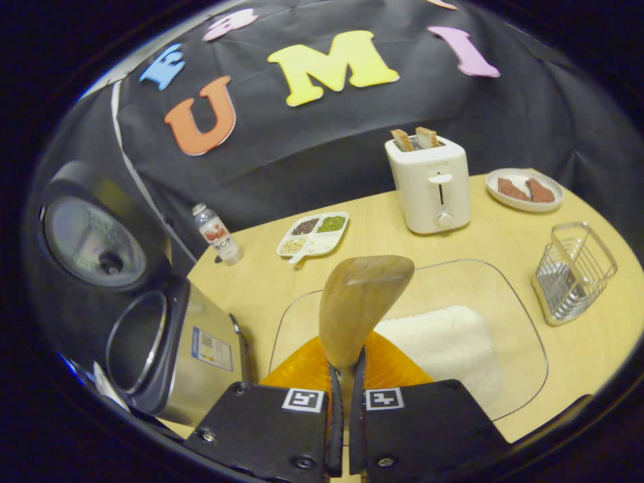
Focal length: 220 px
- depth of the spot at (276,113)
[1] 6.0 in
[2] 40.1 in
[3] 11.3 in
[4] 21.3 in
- [4] 21.3 in
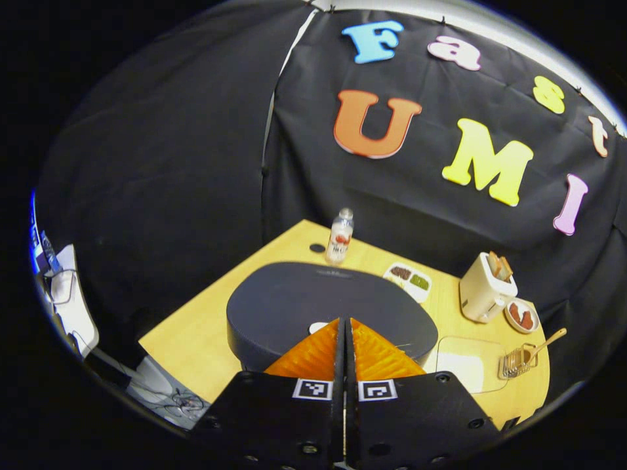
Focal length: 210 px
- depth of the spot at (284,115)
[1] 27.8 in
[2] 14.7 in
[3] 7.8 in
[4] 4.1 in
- [1] 27.8 in
